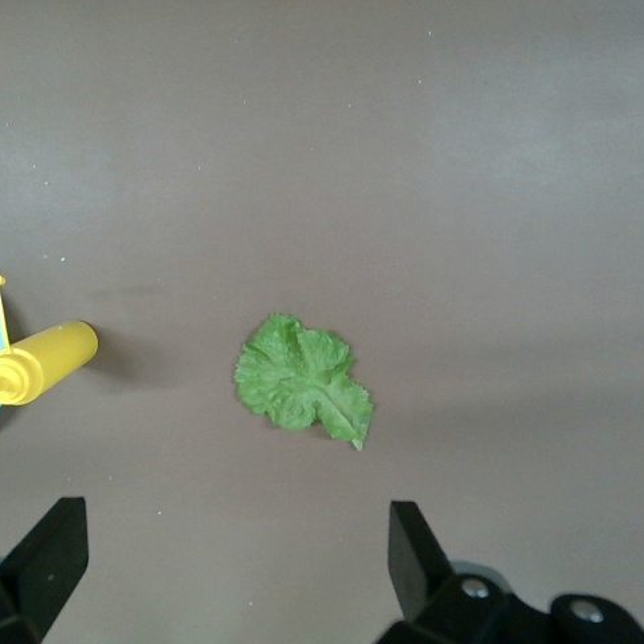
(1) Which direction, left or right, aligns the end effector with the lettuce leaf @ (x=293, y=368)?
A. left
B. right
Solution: B. right
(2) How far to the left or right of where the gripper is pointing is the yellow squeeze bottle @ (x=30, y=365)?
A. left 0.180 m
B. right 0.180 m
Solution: A. left 0.180 m
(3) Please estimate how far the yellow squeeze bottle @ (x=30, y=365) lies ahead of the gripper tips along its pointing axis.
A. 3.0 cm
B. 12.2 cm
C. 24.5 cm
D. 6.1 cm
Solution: C. 24.5 cm
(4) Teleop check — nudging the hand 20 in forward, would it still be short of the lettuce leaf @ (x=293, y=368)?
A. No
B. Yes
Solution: A. No
